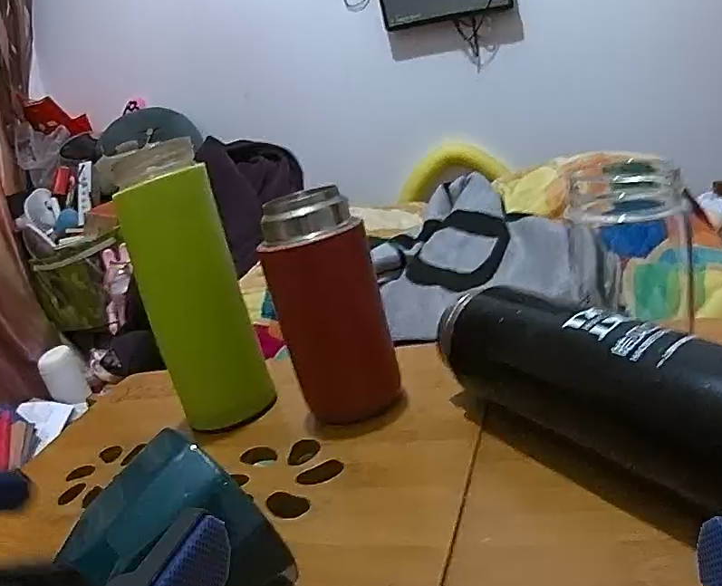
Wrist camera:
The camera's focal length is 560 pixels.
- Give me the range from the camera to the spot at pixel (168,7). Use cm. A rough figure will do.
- around 186 cm
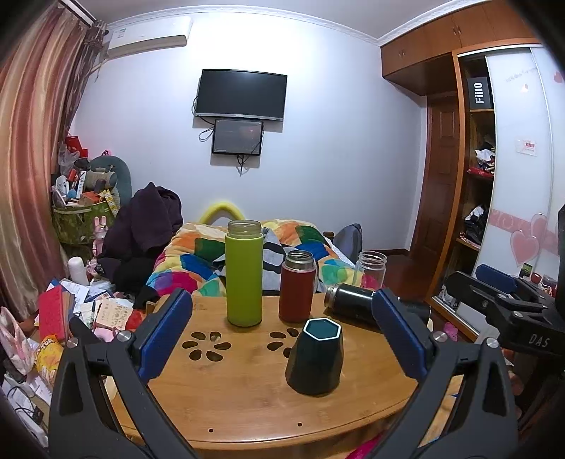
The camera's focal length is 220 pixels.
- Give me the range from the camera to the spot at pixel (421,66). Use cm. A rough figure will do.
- around 128 cm
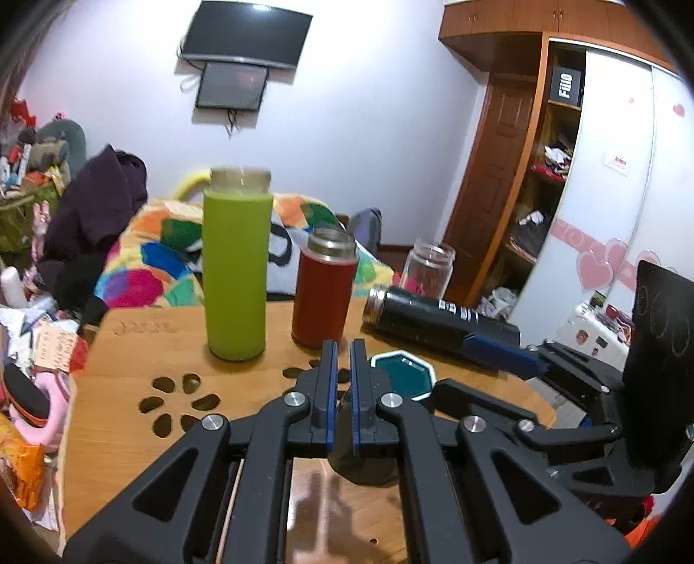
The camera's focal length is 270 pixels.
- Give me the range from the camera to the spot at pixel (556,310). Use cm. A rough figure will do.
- around 110 cm
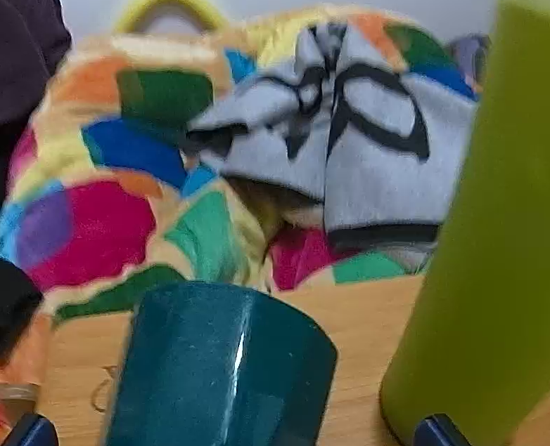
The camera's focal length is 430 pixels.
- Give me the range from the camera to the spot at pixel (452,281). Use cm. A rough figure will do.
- around 12 cm
